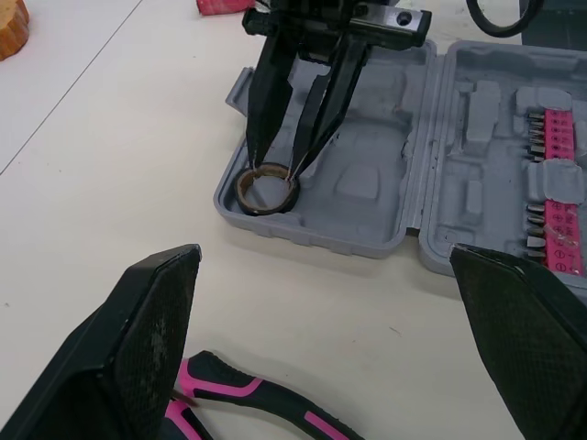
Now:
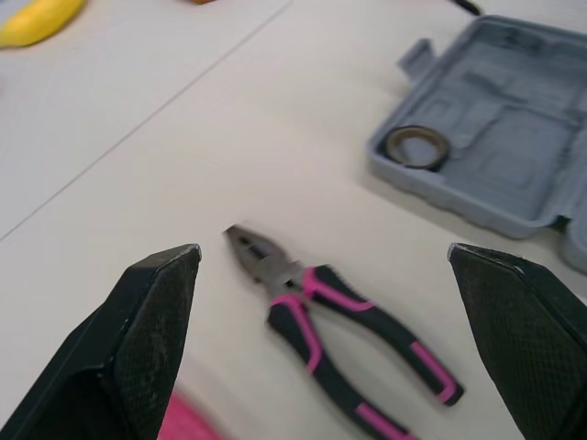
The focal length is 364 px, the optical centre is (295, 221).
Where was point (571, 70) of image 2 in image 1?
[389, 69]
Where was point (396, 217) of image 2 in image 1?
[264, 269]
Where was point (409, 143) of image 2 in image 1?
[258, 184]
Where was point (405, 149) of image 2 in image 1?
[257, 190]
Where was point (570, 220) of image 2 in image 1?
[418, 230]
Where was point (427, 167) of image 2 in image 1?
[281, 207]
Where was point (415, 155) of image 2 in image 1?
[267, 196]
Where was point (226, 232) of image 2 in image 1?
hidden
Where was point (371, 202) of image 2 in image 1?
[236, 259]
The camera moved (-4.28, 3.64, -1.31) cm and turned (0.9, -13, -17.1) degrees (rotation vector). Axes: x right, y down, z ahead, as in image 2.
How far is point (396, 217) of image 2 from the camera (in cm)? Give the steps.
Match in image 1: (264, 269)
Lens distortion: small
Corrected for the turn = (264, 269) rotated by (-0.9, 13, 17.1) degrees = (332, 276)
Shift in x = 332 − 396 = -64 px
Pixels from centre = 332 − 295 = 37 px
Depth = (focal length × move right − pixels from centre × move ahead) / shift = (364 × (-4.28) − 37 × (-1.31)) / (-64) = (-1557.92 − (-48.47)) / (-64) = -1509.45 / (-64) = 23.6 cm
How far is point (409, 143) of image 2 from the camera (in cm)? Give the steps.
Match in image 1: (258, 184)
Lens distortion: small
Corrected for the turn = (258, 184) rotated by (-0.9, 13, 17.1) degrees = (352, 193)
Shift in x = 352 − 409 = -57 px
Pixels from centre = 352 − 295 = 57 px
Depth = (focal length × move right − pixels from centre × move ahead) / shift = (364 × (-4.28) − 57 × (-1.31)) / (-57) = (-1557.92 − (-74.67)) / (-57) = -1483.25 / (-57) = 26.0 cm
